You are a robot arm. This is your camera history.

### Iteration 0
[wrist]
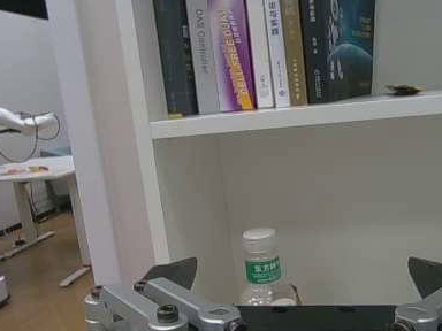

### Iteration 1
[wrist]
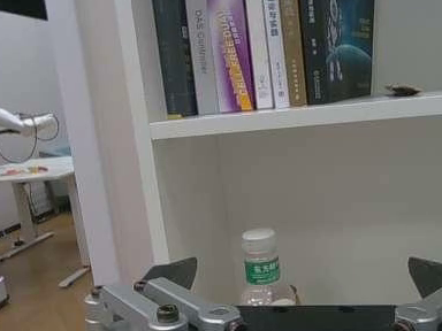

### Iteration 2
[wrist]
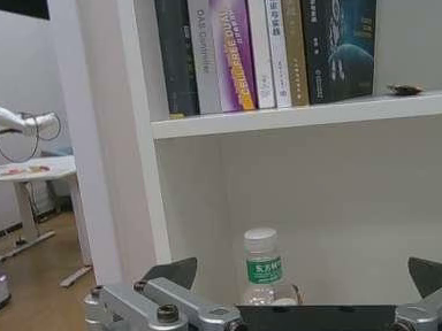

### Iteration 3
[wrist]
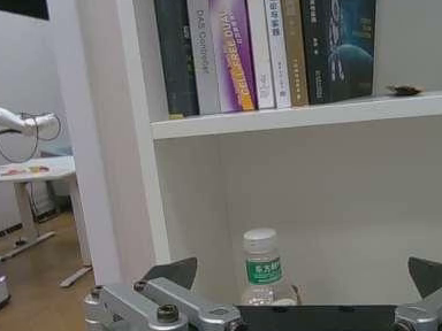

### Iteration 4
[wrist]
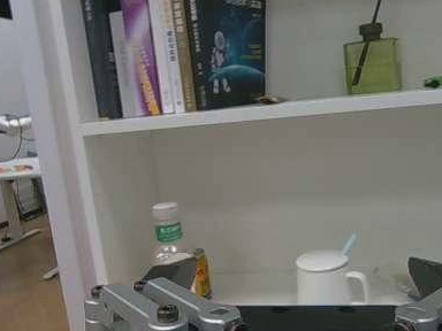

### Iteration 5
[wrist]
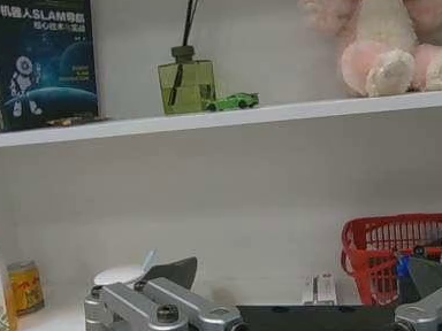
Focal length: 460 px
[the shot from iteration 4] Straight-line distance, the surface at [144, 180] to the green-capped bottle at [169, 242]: 7.6 cm.
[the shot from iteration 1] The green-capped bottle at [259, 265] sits 50.9 cm from the camera.
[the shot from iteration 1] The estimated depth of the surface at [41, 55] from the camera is 496.7 cm.
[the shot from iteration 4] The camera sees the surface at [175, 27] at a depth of 27.3 cm.
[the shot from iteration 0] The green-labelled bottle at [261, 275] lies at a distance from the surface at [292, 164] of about 22.8 cm.
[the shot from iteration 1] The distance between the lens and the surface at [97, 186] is 78.7 cm.
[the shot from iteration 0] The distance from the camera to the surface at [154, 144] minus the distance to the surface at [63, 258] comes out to -302.6 cm.
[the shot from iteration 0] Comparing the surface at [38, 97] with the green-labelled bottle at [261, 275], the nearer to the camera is the green-labelled bottle at [261, 275].
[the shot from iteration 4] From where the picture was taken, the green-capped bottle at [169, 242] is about 29.4 cm away.
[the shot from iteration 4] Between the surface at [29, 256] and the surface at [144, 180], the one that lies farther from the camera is the surface at [29, 256].
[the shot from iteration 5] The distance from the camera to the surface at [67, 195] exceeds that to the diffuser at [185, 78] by 7.1 cm.
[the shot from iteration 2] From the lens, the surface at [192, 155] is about 59.4 cm away.
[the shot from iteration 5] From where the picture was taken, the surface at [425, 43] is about 26.8 cm away.
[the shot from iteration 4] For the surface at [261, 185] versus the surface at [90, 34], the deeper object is the surface at [261, 185].
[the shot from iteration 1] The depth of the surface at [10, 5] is 537.5 cm.
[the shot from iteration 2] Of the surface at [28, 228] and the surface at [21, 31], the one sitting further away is the surface at [21, 31].
